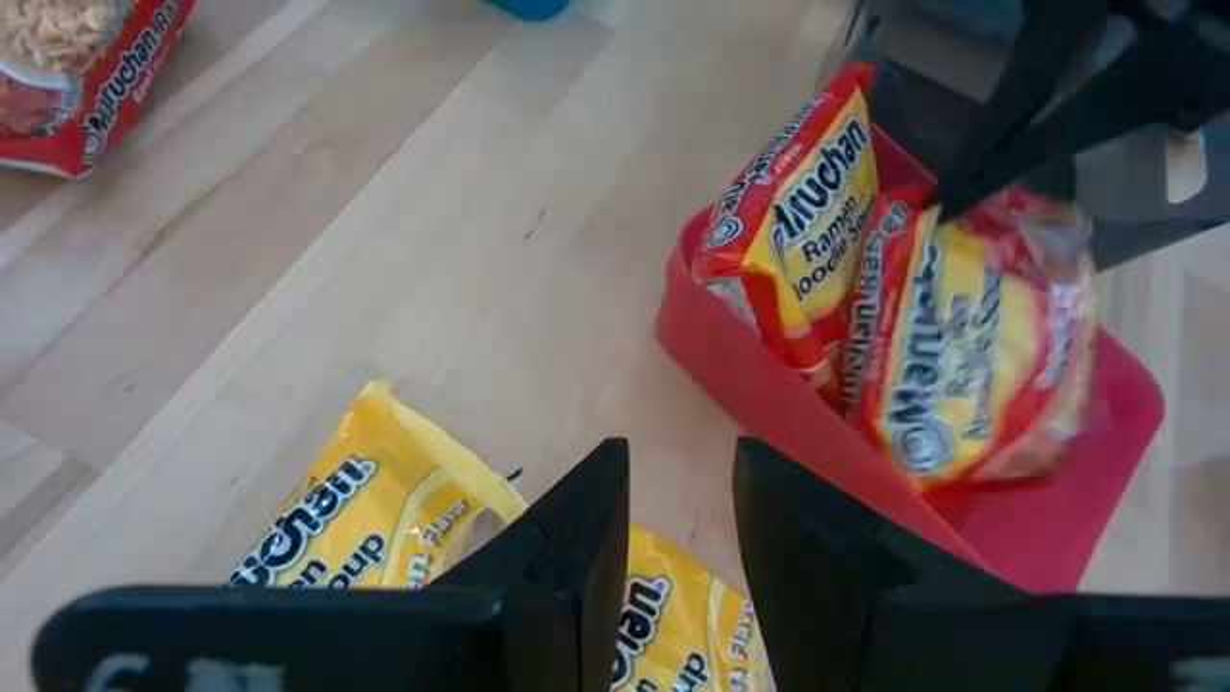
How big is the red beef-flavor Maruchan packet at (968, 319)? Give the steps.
Physical size ≈ 9.8 cm
Edges: (962, 481), (973, 212)
Size in the image = √((973 - 962)² + (481 - 212)²) = 269 px
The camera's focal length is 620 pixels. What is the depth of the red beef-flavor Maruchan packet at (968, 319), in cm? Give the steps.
Distance = focal length · physical size / size in the image = 620 · 9.8 / 269 = 22.6 cm
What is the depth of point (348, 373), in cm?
24.9
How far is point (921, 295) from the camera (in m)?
0.22
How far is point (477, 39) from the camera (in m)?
0.33
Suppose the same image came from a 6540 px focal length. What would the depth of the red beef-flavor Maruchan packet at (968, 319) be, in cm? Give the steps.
Distance = focal length · physical size / size in the image = 6540 · 9.8 / 269 = 238.3 cm
